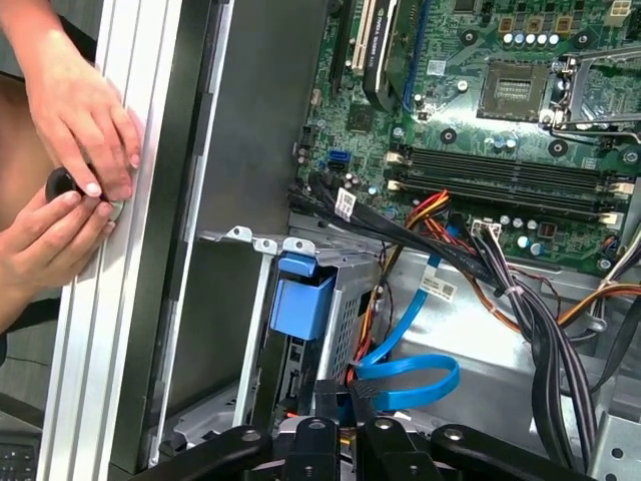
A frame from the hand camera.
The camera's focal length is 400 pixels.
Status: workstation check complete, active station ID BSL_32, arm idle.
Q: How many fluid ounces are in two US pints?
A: 32 US fluid ounces
Q: Guess how far the point at (x=115, y=302) is from the lens. A rough figure will do. Spell it out.
A: eighteen inches
Q: Determine whether the surface at (x=47, y=58) or the surface at (x=189, y=170) is closer to the camera.
A: the surface at (x=189, y=170)
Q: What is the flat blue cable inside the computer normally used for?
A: Carrying data to a drive
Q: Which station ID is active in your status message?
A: BSL_32
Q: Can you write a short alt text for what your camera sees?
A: An open desktop computer with a green motherboard and bundled cables, next to a person's hands holding a small object.
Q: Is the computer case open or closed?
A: The computer case is open, with its insides exposed.
